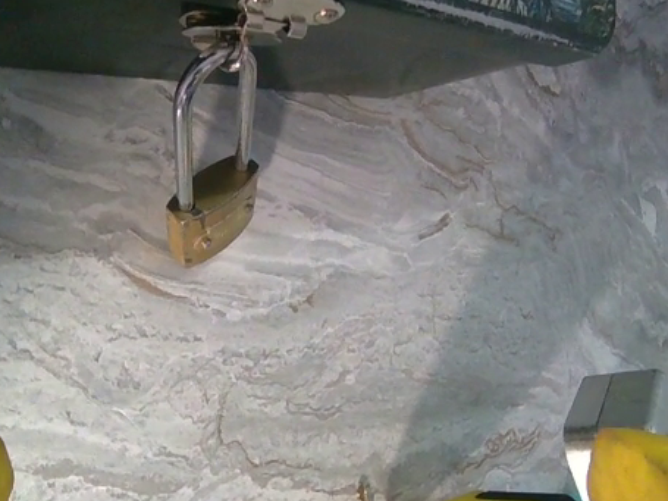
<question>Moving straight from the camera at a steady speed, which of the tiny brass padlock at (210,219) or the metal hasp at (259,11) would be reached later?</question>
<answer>the tiny brass padlock</answer>
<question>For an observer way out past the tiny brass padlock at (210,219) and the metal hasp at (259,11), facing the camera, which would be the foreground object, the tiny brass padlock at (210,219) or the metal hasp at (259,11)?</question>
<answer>the tiny brass padlock</answer>
